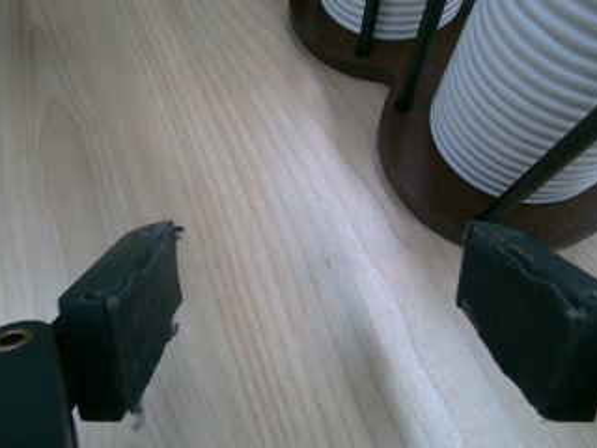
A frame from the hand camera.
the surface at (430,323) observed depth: 16.0cm.
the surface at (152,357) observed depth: 8.0cm.
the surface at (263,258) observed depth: 17.2cm.
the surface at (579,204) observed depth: 16.5cm.
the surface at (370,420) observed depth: 14.7cm.
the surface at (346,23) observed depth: 20.4cm.
